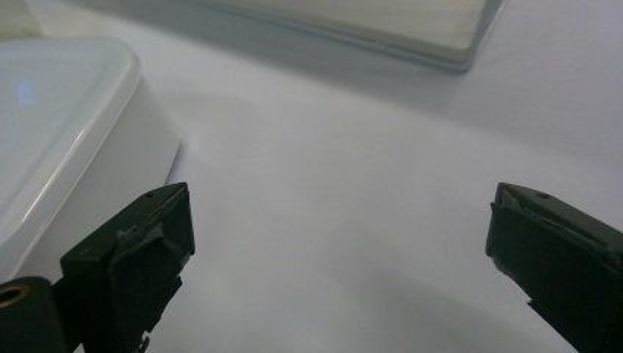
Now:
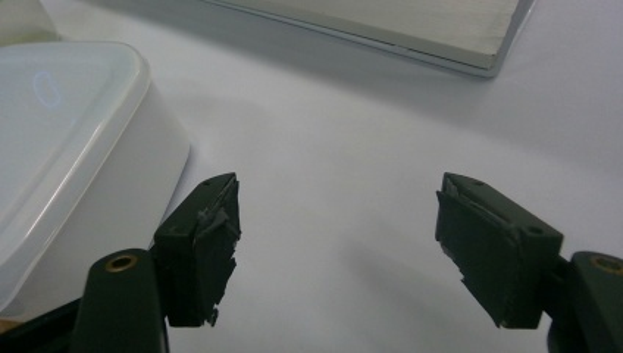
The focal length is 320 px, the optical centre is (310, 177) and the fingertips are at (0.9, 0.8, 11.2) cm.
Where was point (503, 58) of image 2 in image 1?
[475, 52]
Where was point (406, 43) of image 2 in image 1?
[386, 39]
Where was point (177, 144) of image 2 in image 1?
[166, 140]
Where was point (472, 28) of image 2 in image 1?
[446, 25]
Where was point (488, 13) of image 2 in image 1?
[461, 12]
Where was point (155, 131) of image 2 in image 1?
[145, 125]
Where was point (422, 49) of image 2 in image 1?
[401, 44]
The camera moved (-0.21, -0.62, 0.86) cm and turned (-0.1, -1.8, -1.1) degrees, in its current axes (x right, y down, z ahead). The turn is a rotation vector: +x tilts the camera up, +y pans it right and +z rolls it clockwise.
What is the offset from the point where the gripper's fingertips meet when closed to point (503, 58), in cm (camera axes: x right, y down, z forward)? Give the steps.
Match in image 1: (475, 52)
Lens distortion: small
Corrected for the turn = (475, 52) rotated by (0.1, 1.8, 1.1) degrees = (490, 53)
Disparity in x = 490 - 503 = -13 px
Pixels from centre = 490 - 310 = 180 px
Depth = (focal length · move right - pixels from centre · move ahead) / disparity = (320 · (-0.21) - 180 · 0.86) / (-13) = (-67.2 - 154.8) / (-13) = -222 / (-13) = 17.1 cm
Right of the camera = (x - centre x) · depth / focal length = (503 - 310) · 17.1 / 320 = 10.3 cm
Down from the camera = (y - centre y) · depth / focal length = (58 - 177) · 17.1 / 320 = -6.4 cm
From the fingertips = (right, down, depth) - fingertips = (10.3, -6.4, 17.1) - (0.9, 0.8, 11.2) = (9.4, -7.2, 5.9) cm
Would closing now pinch that exact spot? no
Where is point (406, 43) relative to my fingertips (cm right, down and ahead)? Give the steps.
Match in image 1: (386, 39)
Lens distortion: small
Corrected for the turn = (386, 39) rotated by (0.1, 1.8, 1.1) degrees = (399, 39)
Disparity in x = 399 - 406 = -7 px, too small to triangulate
Depth by eye ≈ 20.0 cm
Right of the camera = (x - centre x) · depth / focal length = (406 - 310) · 20.0 / 320 = 6.0 cm
Down from the camera = (y - centre y) · depth / focal length = (43 - 177) · 20.0 / 320 = -8.4 cm
From the fingertips = (right, down, depth) - fingertips = (6.0, -8.4, 20.0) - (0.9, 0.8, 11.2) = (5.1, -9.2, 8.8) cm
Would closing now pinch that exact spot? no
